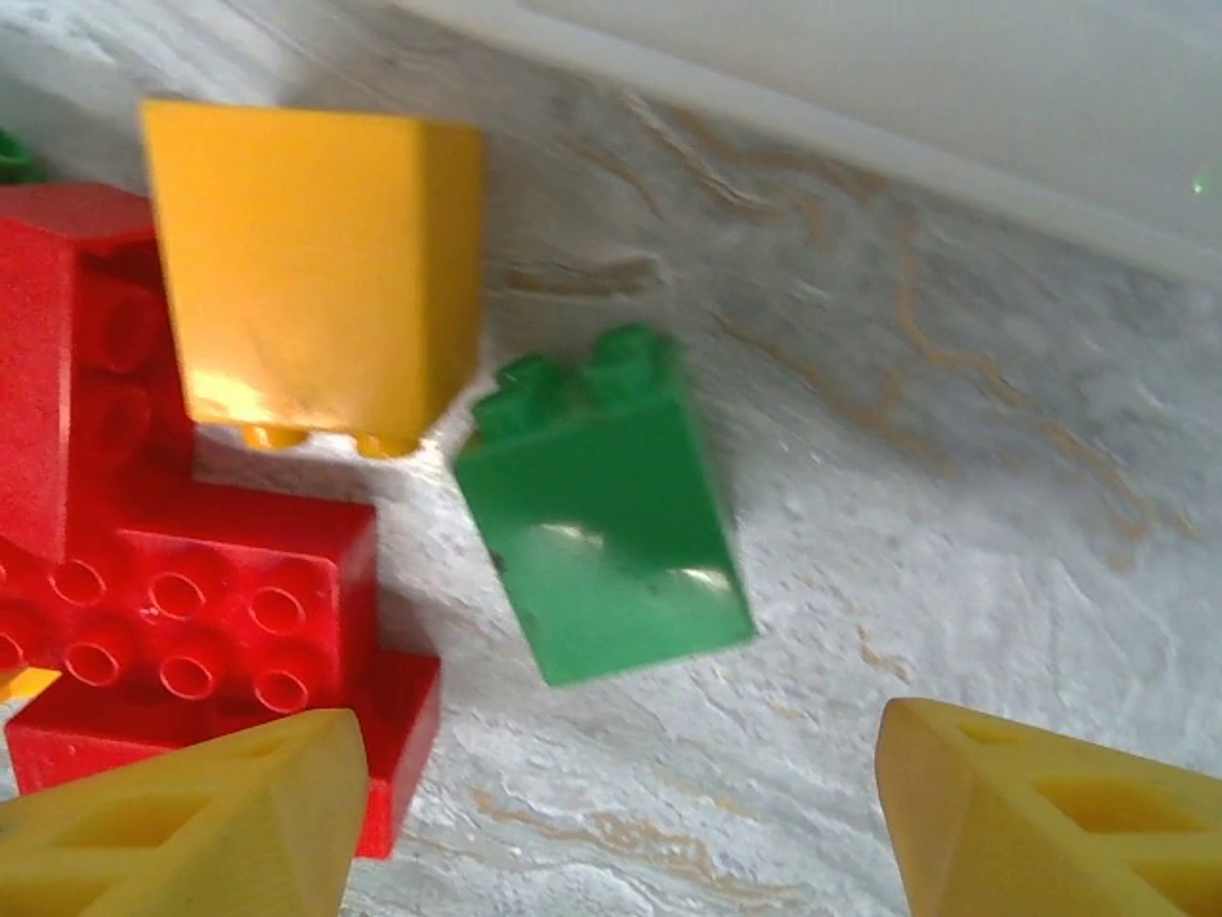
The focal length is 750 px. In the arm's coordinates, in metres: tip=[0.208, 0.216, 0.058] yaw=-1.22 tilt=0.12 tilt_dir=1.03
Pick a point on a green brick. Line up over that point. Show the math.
Green brick: pixel (611, 505)
Spot straight below the gripper: (628, 667)
Gap right in the picture ~ -0.002 m
Gap up in the picture ~ 0.026 m
Picture right, in the arm's axes = (cos(yaw), sin(yaw)) = (cos(-1.22), sin(-1.22)) = (0.344, -0.939)
Picture up, in the arm's axes = (-sin(yaw), cos(yaw)) = (0.939, 0.344)
Move = gap right * picture right + gap up * picture up = -0.002 * (0.344, -0.939) + 0.026 * (0.939, 0.344) = (0.024, 0.011) m
Goal = tip + move = (0.208, 0.216) + (0.024, 0.011) = (0.232, 0.227) m
Length of the move = sqrt(0.024**2 + 0.011**2) = 0.026 m
Already lined up (within 0.02 m)? 0.026 >= 0.02, so no
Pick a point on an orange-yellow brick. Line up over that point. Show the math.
Orange-yellow brick: pixel (316, 268)
Spot straight below the gripper: (628, 667)
Gap right in the picture ~ -0.036 m
Gap up in the picture ~ 0.058 m
Picture right, in the arm's axes = (cos(yaw), sin(yaw)) = (cos(-1.22), sin(-1.22)) = (0.344, -0.939)
Picture up, in the arm's axes = (-sin(yaw), cos(yaw)) = (0.939, 0.344)
Move = gap right * picture right + gap up * picture up = -0.036 * (0.344, -0.939) + 0.058 * (0.939, 0.344) = (0.042, 0.054) m
Goal = tip + move = (0.208, 0.216) + (0.042, 0.054) = (0.250, 0.270) m
Length of the move = sqrt(0.042**2 + 0.054**2) = 0.068 m
Already lined up (within 0.02 m)? 0.068 >= 0.02, so no
